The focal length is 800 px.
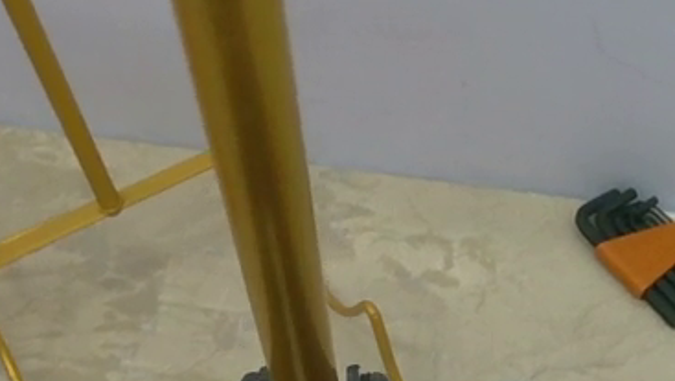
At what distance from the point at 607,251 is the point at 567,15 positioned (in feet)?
0.379

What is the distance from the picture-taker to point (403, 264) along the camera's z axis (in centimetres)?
40.7

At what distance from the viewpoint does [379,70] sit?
0.407 m

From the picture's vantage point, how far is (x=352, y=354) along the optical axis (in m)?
0.372

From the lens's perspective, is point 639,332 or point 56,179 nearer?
point 639,332

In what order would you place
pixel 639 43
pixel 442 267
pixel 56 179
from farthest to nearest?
1. pixel 56 179
2. pixel 442 267
3. pixel 639 43

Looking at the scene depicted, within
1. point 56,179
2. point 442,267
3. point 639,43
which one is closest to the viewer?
point 639,43

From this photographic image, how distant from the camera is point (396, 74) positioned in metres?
0.406

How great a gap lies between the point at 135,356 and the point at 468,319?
161mm

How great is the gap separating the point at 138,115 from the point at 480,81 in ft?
0.662

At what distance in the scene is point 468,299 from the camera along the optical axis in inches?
15.34

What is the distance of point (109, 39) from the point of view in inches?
17.23

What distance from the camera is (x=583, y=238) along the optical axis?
41.0 centimetres

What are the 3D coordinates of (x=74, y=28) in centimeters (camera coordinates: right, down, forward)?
(-14.4, -8.8, 43.8)

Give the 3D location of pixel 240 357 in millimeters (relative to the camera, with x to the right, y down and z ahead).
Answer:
(-46, 79, 375)

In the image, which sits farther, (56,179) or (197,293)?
(56,179)

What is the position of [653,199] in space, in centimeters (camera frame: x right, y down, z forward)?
(16.2, 0.5, 41.1)

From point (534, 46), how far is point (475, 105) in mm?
45

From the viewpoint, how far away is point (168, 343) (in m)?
0.383

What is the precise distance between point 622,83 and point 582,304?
0.348 ft

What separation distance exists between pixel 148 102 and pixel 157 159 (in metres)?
0.034

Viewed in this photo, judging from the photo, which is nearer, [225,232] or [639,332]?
[639,332]

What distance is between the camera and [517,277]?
396 millimetres
